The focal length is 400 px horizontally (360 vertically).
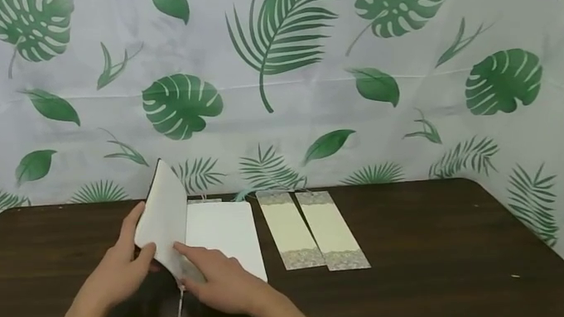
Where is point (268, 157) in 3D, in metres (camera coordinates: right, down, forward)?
(-0.028, -0.002, 0.836)

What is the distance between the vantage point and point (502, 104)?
0.870 metres

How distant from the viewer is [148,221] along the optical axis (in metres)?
0.583

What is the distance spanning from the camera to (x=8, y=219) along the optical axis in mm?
704

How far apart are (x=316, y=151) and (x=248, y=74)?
246mm

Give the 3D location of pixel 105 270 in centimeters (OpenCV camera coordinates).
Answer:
(-22.5, 16.2, 47.9)

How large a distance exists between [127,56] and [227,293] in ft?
1.453

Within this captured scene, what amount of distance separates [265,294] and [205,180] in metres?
0.359

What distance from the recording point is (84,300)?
0.443 metres

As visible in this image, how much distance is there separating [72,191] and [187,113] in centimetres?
31.2

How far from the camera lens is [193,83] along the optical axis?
68.7 cm

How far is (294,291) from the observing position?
644 millimetres

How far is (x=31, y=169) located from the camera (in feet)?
2.310

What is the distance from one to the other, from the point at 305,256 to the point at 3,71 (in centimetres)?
63.9

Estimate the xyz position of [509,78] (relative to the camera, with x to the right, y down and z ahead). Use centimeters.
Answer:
(40.3, -16.4, 83.8)

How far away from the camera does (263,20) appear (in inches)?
25.70

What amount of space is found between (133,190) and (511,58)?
2.506 ft

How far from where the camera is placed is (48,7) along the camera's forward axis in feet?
1.812
